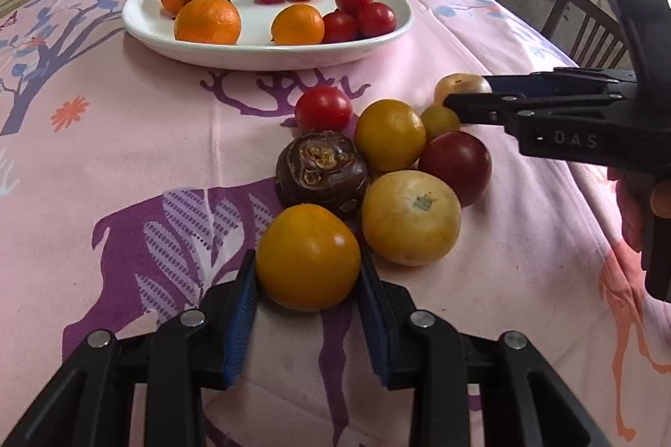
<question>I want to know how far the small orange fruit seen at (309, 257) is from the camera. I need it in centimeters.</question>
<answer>About 9.8 cm.</answer>
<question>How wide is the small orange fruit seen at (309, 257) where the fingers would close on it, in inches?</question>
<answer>About 1.4 in.</answer>
